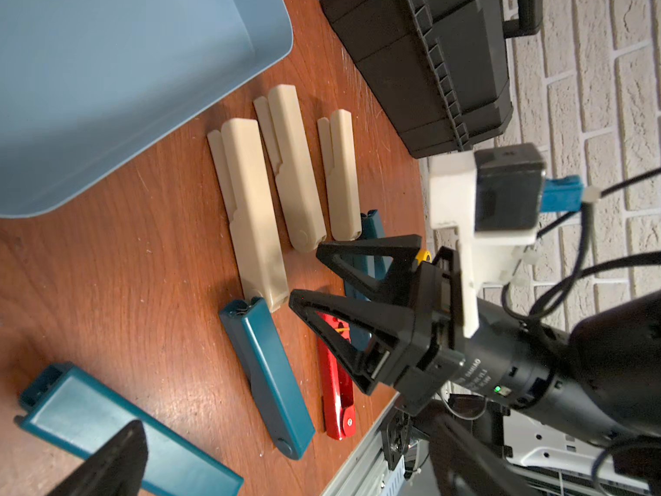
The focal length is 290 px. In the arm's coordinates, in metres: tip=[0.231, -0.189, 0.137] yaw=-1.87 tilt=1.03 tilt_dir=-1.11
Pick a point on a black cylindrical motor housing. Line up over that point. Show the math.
Black cylindrical motor housing: at (634, 391)
Where the gripper would land: (130, 373)
Gap right in the picture ≈ 0.136 m
Gap up in the picture ≈ -0.001 m
Picture right, in the arm's axes = (cos(yaw), sin(yaw)) = (cos(-1.87), sin(-1.87)) = (-0.295, -0.956)
Picture up, in the arm's axes = (-sin(yaw), cos(yaw)) = (0.956, -0.295)
Move = gap right × picture right + gap up × picture up = 0.136 × (-0.295, -0.956) + (-0.001) × (0.956, -0.295) = (-0.041, -0.130) m
New position = tip + move = (0.231, -0.189) + (-0.041, -0.130) = (0.190, -0.319) m
Length of the move = √((-0.041)² + (-0.130)²) = 0.136 m
Lined up already (within 0.02 m)? 0.136 ≥ 0.02, so no
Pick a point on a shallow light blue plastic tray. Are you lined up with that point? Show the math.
Shallow light blue plastic tray: at (34, 86)
Where the gripper would land: (130, 373)
Gap right in the picture ≈ -0.060 m
Gap up in the picture ≈ 0.141 m
Picture right, in the arm's axes = (cos(yaw), sin(yaw)) = (cos(-1.87), sin(-1.87)) = (-0.295, -0.956)
Picture up, in the arm's axes = (-sin(yaw), cos(yaw)) = (0.956, -0.295)
Move = gap right × picture right + gap up × picture up = -0.060 × (-0.295, -0.956) + 0.141 × (0.956, -0.295) = (0.152, 0.016) m
New position = tip + move = (0.231, -0.189) + (0.152, 0.016) = (0.383, -0.173) m
Length of the move = √(0.152² + 0.016²) = 0.153 m
Lined up (within 0.02 m)? 0.153 ≥ 0.02, so no
